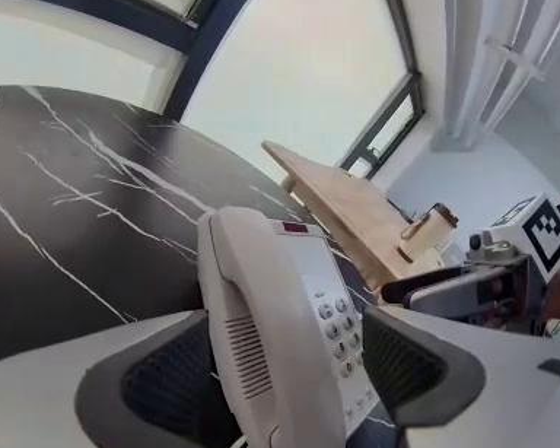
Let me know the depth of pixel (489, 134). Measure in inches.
Approximately 89.8 in.
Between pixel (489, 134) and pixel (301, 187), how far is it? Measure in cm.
Approximately 364.8 cm.
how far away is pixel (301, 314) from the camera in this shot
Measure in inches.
Approximately 5.3 in.
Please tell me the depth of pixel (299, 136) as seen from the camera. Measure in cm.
Approximately 133.7 cm.
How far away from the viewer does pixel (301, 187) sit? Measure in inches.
Approximately 22.8 in.
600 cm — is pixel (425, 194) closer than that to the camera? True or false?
True.
